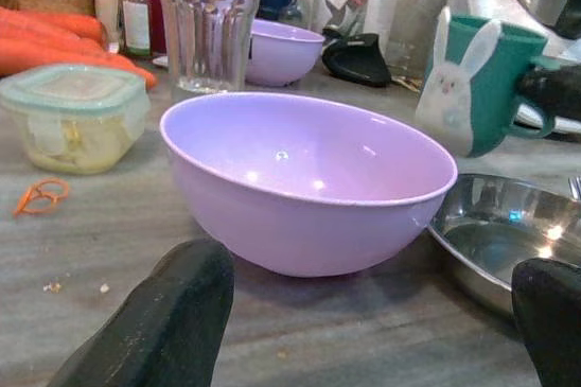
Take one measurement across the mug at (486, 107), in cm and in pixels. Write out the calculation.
True size ≈ 9.8 cm
Opposite edges: (475, 155), (508, 25)
Size in pixels = √((508 − 475)² + (155 − 25)²) = 134 px
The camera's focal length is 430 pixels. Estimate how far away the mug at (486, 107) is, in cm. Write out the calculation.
Distance = focal length × true size ÷ size in pixels = 430 × 9.8 ÷ 134 = 31.4 cm
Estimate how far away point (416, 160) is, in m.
0.249
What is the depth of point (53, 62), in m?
0.377
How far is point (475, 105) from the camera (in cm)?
31.3
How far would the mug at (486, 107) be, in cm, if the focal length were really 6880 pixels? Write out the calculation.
Distance = focal length × true size ÷ size in pixels = 6880 × 9.8 ÷ 134 = 503.2 cm
